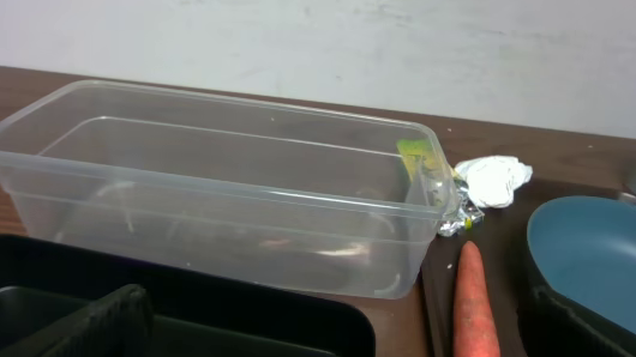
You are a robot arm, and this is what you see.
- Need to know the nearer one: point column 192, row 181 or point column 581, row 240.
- Point column 192, row 181
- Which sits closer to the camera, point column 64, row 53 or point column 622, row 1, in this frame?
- Point column 622, row 1
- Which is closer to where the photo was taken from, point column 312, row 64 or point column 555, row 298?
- Point column 555, row 298
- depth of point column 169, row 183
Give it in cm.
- 24.1 centimeters
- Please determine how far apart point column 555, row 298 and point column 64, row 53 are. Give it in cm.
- 69.3 centimeters
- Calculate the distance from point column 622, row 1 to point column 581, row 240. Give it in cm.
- 38.4 centimeters
